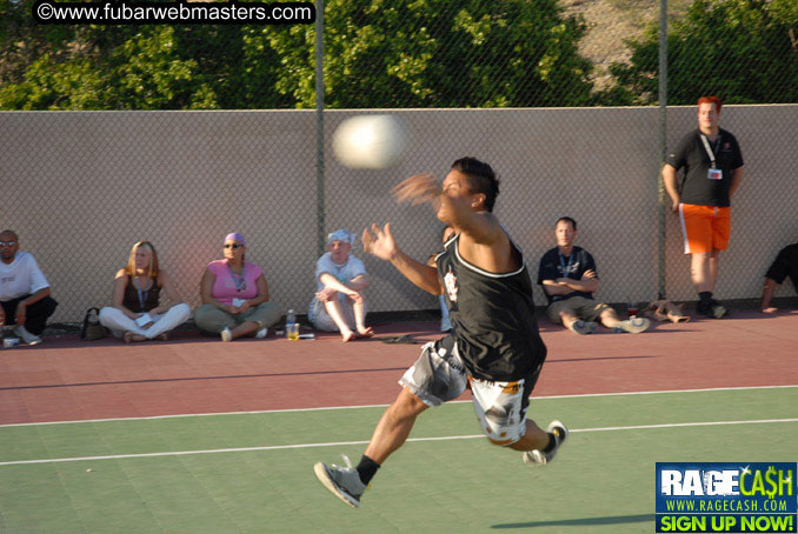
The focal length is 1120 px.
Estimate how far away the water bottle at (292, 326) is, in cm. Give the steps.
Edge pixels: (291, 309), (292, 340)
Real span ≈ 35.4 cm
Apparent span = sqrt((292 - 291)^2 + (340 - 309)^2) = 31 px
Distance from the camera = focal length * real span / apparent span = 1120 * 35.4 / 31 = 1279.0 cm
